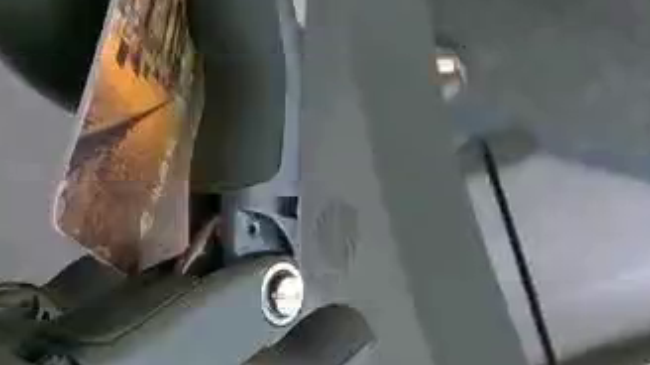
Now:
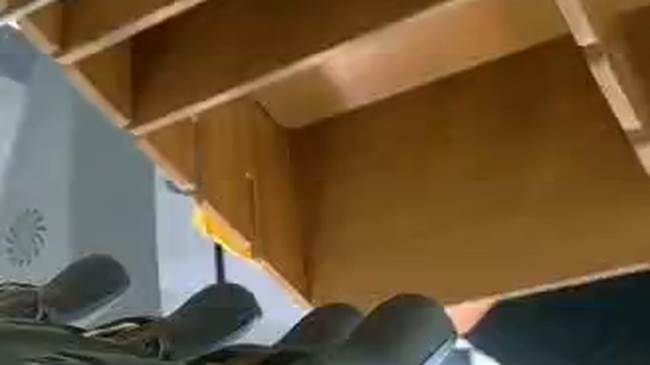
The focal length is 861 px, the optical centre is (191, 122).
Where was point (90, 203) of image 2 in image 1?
[397, 181]
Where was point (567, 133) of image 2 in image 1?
out of view
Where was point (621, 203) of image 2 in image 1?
out of view
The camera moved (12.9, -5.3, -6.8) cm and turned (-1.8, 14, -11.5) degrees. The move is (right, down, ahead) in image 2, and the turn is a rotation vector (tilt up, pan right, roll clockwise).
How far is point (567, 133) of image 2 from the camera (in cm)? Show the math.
Match in image 1: out of view, so can't triangulate
Estimated depth ≈ 21.3 cm
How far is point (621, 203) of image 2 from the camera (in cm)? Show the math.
Match in image 1: out of view, so can't triangulate
Estimated depth ≈ 20.0 cm
